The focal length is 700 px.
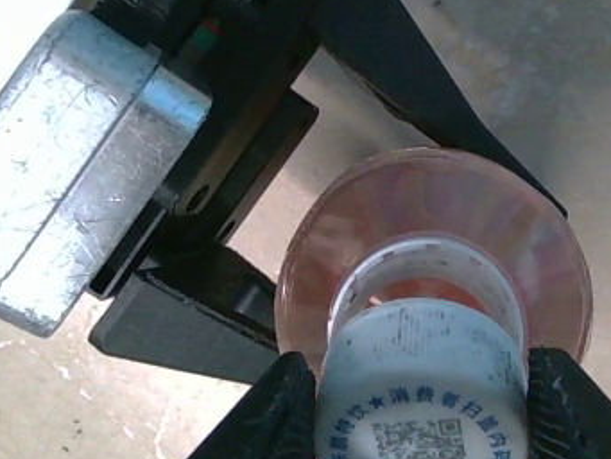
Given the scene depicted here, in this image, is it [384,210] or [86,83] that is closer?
[86,83]

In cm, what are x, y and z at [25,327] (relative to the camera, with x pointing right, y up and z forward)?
(-3.8, -1.3, 10.6)

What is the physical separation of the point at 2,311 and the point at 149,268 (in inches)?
2.50

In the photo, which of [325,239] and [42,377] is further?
[42,377]

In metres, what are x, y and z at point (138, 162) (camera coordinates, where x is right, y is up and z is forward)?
(-0.022, 0.009, 0.099)

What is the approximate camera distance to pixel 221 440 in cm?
7.3

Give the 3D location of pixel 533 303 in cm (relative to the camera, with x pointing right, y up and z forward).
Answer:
(4.5, -1.5, 13.8)

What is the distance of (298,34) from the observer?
0.505ft

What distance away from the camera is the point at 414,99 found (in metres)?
0.15

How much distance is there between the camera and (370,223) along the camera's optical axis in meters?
0.14

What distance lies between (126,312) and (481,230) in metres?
0.08

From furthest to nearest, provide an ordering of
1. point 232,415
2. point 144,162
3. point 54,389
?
point 54,389 > point 144,162 > point 232,415

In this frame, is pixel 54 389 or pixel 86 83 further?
pixel 54 389

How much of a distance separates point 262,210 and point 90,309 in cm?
8.3

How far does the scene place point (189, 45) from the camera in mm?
159

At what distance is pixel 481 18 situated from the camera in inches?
10.69

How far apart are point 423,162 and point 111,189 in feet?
0.21

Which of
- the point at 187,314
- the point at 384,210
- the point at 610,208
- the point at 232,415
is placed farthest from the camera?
the point at 610,208

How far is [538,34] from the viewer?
267 millimetres

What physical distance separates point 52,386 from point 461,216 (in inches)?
9.27

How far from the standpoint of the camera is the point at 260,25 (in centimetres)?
15.5

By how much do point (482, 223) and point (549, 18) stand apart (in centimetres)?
16.7

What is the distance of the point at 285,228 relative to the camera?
0.29 metres
